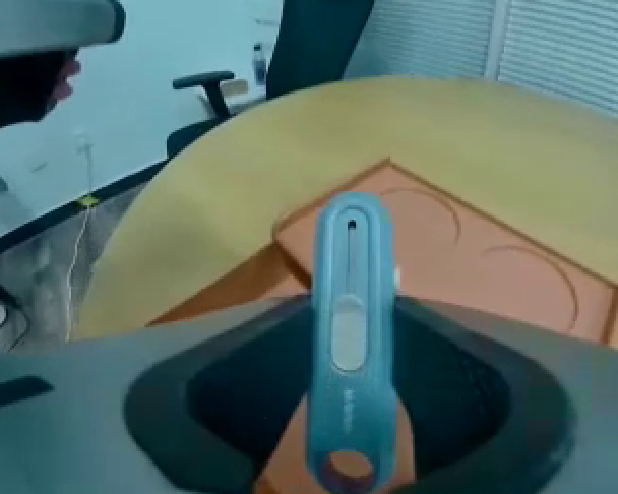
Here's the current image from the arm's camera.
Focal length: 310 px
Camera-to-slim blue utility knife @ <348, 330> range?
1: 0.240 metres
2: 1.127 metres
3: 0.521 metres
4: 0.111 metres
4: 0.111 metres
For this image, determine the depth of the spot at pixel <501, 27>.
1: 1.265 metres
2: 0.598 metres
2: 0.598 metres
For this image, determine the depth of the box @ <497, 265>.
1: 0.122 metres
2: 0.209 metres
2: 0.209 metres
